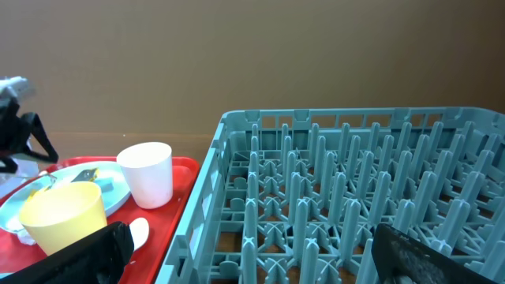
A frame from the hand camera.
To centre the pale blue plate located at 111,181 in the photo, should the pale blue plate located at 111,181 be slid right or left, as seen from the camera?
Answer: right
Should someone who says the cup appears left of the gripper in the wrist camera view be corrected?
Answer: no
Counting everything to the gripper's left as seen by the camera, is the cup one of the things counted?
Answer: yes
